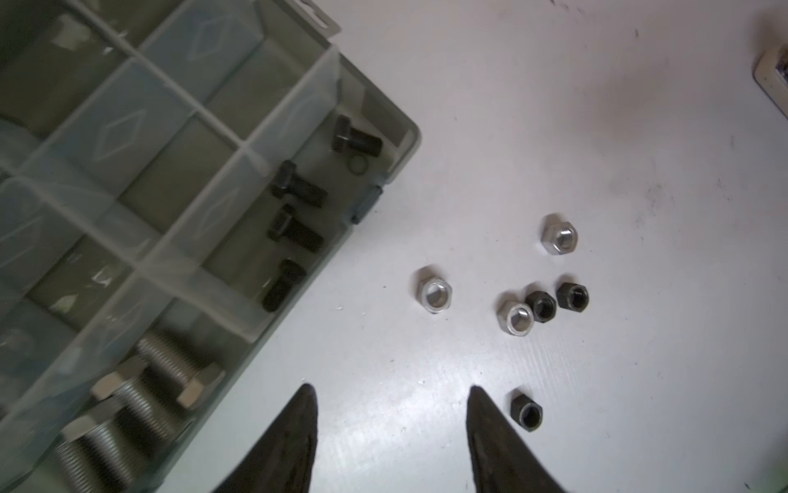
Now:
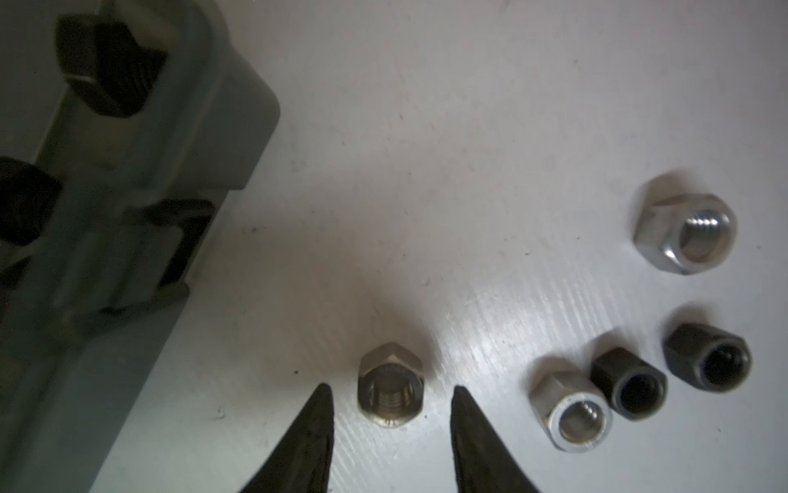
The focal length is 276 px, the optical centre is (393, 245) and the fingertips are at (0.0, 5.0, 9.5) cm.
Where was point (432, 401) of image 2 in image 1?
[453, 304]
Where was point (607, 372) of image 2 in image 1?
[532, 298]
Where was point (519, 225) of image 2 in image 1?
[493, 228]
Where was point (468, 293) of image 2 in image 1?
[469, 256]
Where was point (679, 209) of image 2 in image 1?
[556, 226]
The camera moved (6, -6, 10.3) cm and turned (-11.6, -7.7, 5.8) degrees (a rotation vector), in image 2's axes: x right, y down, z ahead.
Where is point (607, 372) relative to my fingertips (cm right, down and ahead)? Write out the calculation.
In image 1: (532, 298)
Lens distortion: small
Corrected for the turn = (532, 298) rotated by (11.6, 7.7, -5.8) degrees = (582, 226)
Parallax in y = 226 − 372 = -146 px
Pixels from centre = 226 − 245 = -19 px
Depth = (focal length × move down − pixels from centre × move ahead) / parallax = (276 × (-6) − (-19) × 10.3) / (-146) = (-1656 − (-195.7)) / (-146) = -1460.3 / (-146) = 10.0 cm
Right of the camera ≈ 7.8 cm
Down from the camera ≈ 4.3 cm
Offset = (right, down, depth) − fingertips = (7.8, 4.3, 10.0) − (0.0, 5.0, 9.5) = (7.8, -0.7, 0.5) cm
Would closing now pinch that exact spot? no
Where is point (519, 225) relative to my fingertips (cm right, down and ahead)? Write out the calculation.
In image 1: (493, 228)
Lens distortion: small
Corrected for the turn = (493, 228) rotated by (11.6, 7.7, -5.8) degrees = (537, 154)
Parallax in y = 154 − 225 = -71 px
Pixels from centre = 154 − 245 = -91 px
Depth = (focal length × move down − pixels from centre × move ahead) / parallax = (276 × (-6) − (-91) × 10.3) / (-71) = (-1656 − (-937.3)) / (-71) = -718.7 / (-71) = 10.1 cm
Right of the camera = (x − centre x) × depth / focal length = (519 − 393) × 10.1 / 276 = 4.6 cm
Down from the camera = (y − centre y) × depth / focal length = (225 − 245) × 10.1 / 276 = -0.7 cm
Offset = (right, down, depth) − fingertips = (4.6, -0.7, 10.1) − (0.0, 5.0, 9.5) = (4.6, -5.7, 0.6) cm
Would closing now pinch that exact spot? no
